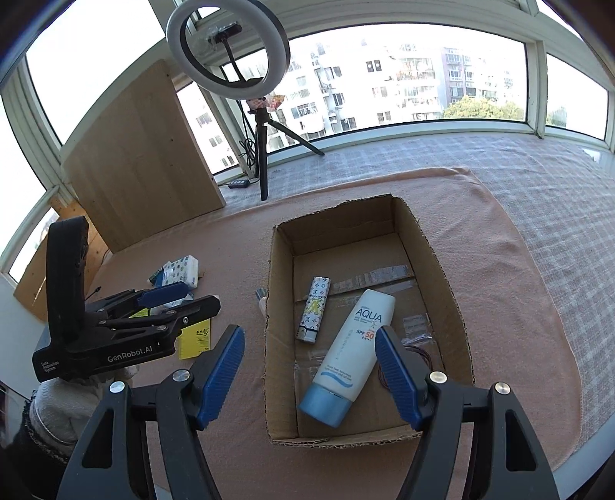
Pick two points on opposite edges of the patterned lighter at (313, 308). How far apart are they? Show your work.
Physical size ≈ 8.1 cm
Endpoints: (304, 341), (323, 276)
Apparent size = √((323 - 304)² + (341 - 276)²) = 68 px
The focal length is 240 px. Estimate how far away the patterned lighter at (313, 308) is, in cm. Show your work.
Distance from the camera = focal length · physical size / apparent size = 240 · 8.1 / 68 = 28.6 cm
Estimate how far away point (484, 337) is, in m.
0.20
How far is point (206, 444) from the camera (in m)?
0.21
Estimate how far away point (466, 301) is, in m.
0.23
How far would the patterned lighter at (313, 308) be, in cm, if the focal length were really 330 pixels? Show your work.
Distance from the camera = focal length · physical size / apparent size = 330 · 8.1 / 68 = 39.3 cm
